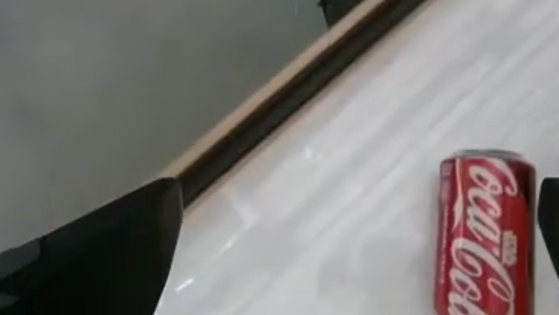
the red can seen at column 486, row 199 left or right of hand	right
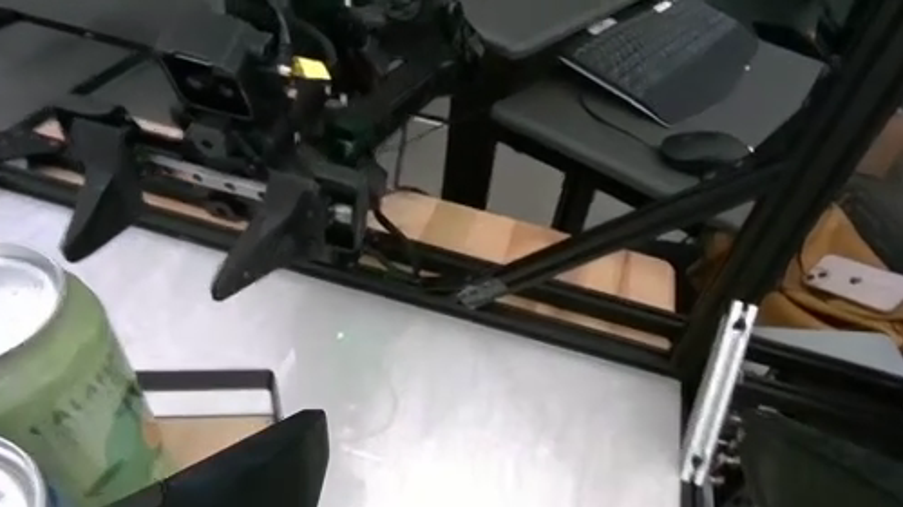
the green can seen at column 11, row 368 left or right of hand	left
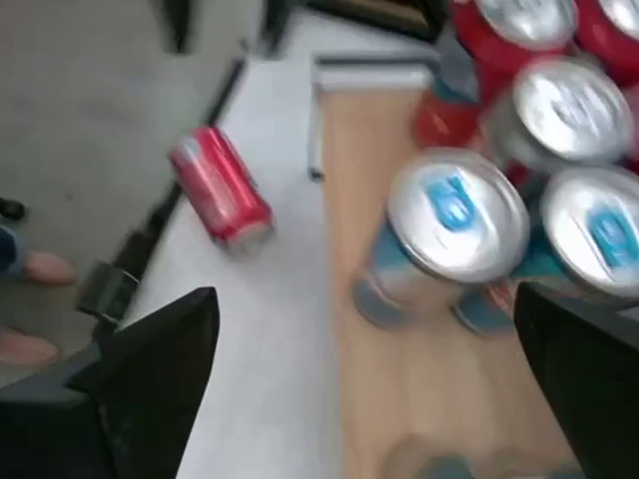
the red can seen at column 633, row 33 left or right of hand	right
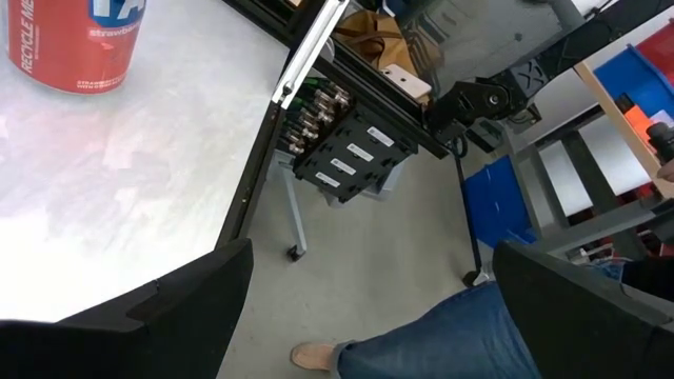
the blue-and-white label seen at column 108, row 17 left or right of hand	left
